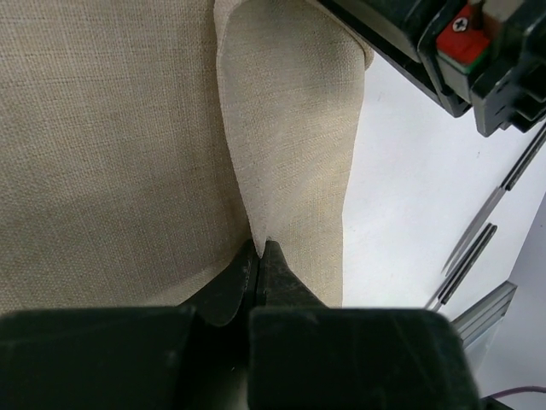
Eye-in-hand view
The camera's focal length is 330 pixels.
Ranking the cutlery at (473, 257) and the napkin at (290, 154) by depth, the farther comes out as the cutlery.
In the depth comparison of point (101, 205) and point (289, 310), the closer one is point (289, 310).
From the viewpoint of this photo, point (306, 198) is 15.6 centimetres away.
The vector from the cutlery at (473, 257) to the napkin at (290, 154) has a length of 32.4 centimetres.
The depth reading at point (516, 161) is 36.4 centimetres.
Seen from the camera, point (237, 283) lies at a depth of 9.3 centimetres.
